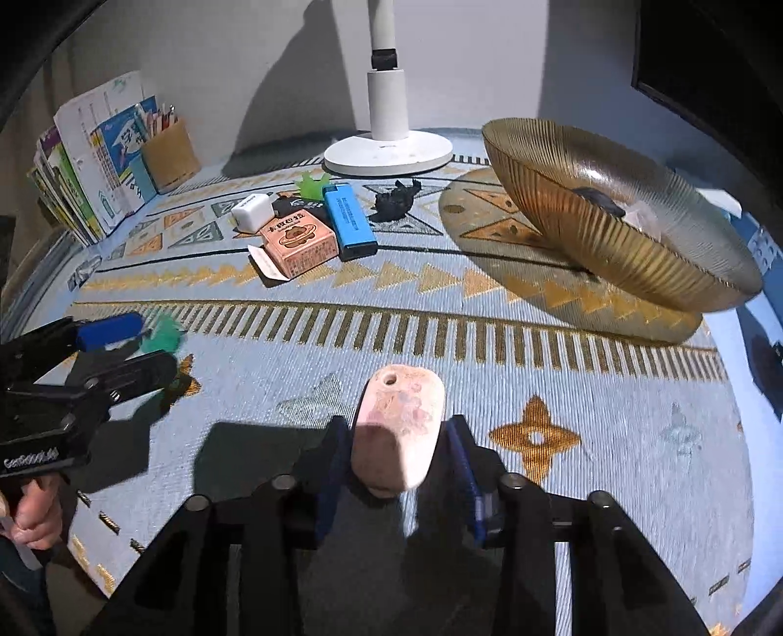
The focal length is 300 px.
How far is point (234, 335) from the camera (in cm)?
16.6
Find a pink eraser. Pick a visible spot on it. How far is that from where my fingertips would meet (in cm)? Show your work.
Where the fingertips would meet: at (396, 429), depth ~ 12.9 cm
Pink eraser: at (401, 409), depth ~ 12.0 cm
Forward = object depth - fingertip depth = 12.0 - 12.9 = -0.9 cm
Right of the fingertips ~ 0.2 cm
Down from the fingertips ~ -1.1 cm
Straight-line distance = sqrt(forward**2 + right**2 + down**2) = sqrt((-0.9)**2 + 0.2**2 + (-1.1)**2) = 1.4 cm
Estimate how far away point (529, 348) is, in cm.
14.9
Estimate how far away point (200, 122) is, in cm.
34.8
